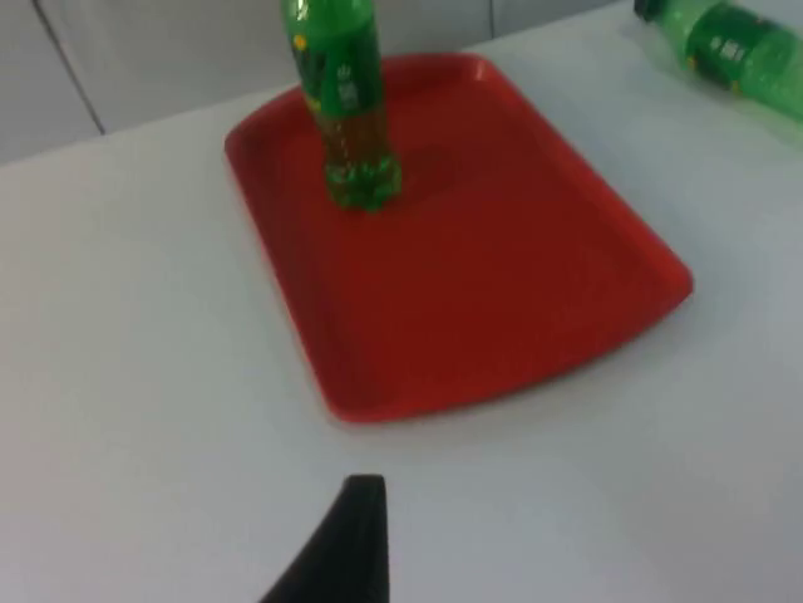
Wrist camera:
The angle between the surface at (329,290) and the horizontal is 1°.
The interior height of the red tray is 14 mm.
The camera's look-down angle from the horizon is 48°.
